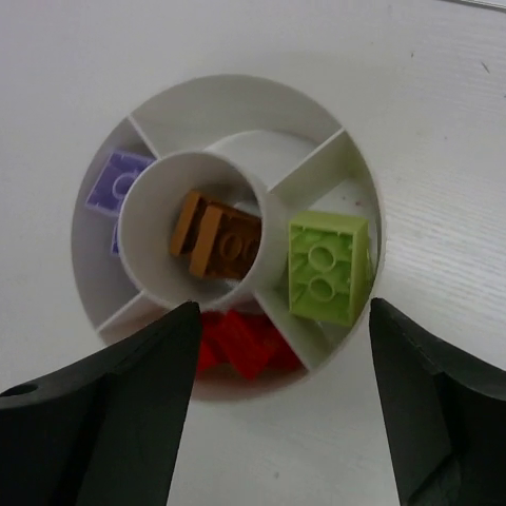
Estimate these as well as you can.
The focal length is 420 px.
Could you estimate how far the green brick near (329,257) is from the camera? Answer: about 17.1 cm
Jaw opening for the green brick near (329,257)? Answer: about 3.4 cm
